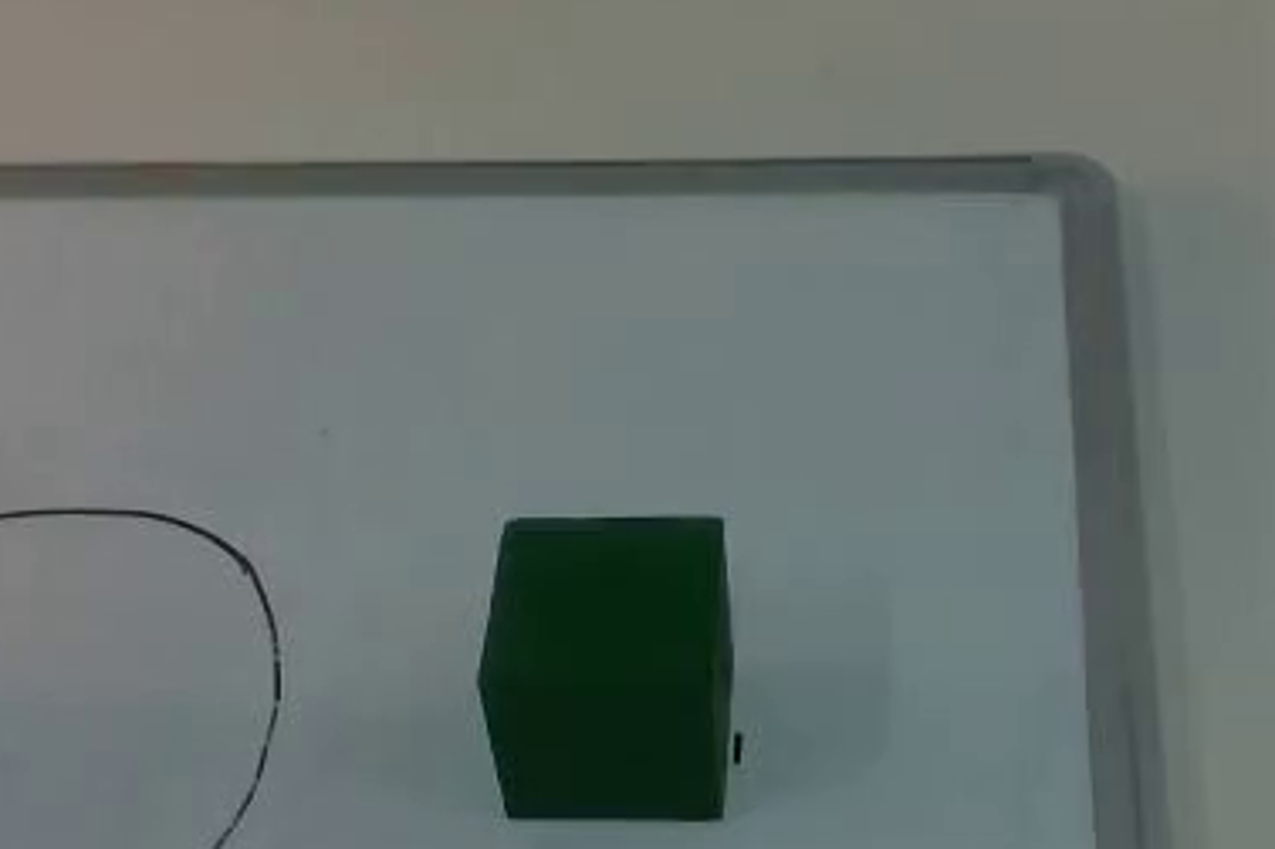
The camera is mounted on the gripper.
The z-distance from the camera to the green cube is 0.422m.
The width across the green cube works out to 0.052m.
